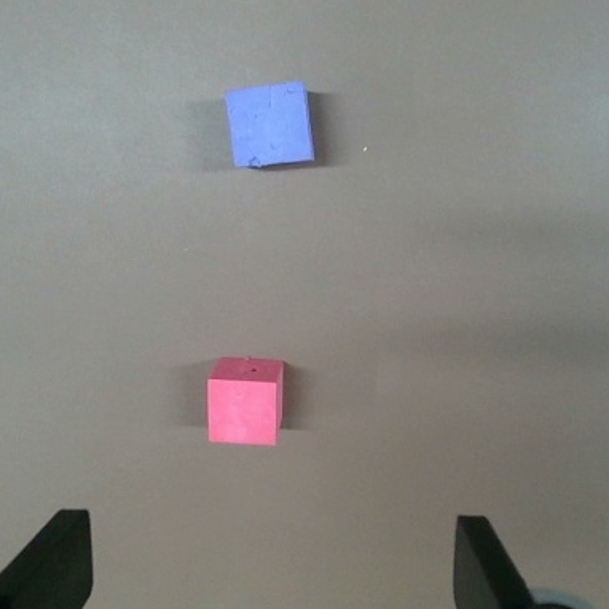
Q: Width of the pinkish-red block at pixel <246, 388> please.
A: 0.064 m or so.
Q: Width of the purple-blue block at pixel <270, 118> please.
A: 0.059 m or so.
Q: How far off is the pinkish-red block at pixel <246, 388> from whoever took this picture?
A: It's roughly 0.530 m from the lens.
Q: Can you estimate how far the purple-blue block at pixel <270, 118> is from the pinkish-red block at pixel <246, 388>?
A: Best guess: 0.222 m.
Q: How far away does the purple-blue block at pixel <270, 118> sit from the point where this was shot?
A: Looks like 0.477 m.
